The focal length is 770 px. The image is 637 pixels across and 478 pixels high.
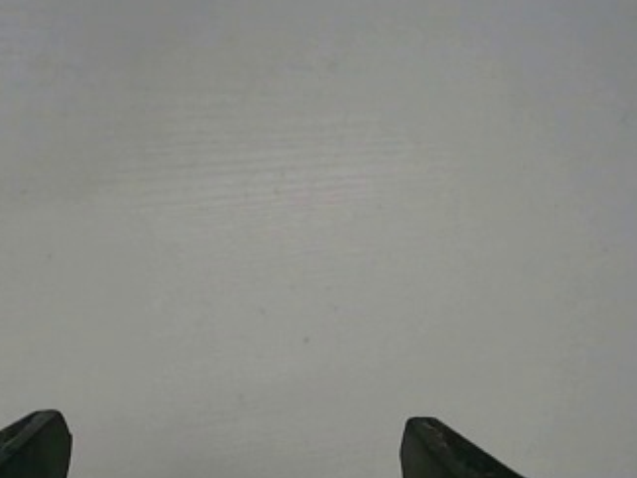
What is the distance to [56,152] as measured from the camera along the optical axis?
297 millimetres

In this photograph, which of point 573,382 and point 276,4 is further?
point 573,382

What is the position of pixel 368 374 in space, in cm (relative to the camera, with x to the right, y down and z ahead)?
(2.3, 6.4, 36.0)

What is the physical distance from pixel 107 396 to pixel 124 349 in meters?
0.021

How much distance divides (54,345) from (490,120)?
0.231 metres

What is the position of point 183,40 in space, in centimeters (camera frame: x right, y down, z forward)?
(-5.5, -7.9, 32.1)

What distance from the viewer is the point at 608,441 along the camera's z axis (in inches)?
16.88

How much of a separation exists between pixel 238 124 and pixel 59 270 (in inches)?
3.79

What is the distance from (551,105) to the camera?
406 millimetres

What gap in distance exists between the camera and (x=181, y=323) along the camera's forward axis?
0.320m

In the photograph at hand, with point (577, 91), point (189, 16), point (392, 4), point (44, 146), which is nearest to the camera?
point (44, 146)

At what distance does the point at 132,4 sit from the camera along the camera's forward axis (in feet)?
1.021

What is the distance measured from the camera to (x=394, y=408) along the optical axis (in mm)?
366

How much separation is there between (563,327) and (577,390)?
0.120 ft

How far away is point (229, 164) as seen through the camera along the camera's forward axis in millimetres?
329

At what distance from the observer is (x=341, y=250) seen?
0.353 m

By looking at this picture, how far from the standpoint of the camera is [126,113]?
310 mm

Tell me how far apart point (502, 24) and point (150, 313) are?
0.720 feet

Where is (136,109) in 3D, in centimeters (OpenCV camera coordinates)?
(-7.3, -5.1, 31.2)

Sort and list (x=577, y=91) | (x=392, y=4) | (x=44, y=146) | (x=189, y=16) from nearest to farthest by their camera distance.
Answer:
(x=44, y=146) < (x=189, y=16) < (x=392, y=4) < (x=577, y=91)

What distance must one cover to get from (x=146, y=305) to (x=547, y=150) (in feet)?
0.719

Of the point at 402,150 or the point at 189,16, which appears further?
the point at 402,150

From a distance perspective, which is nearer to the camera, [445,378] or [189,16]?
[189,16]
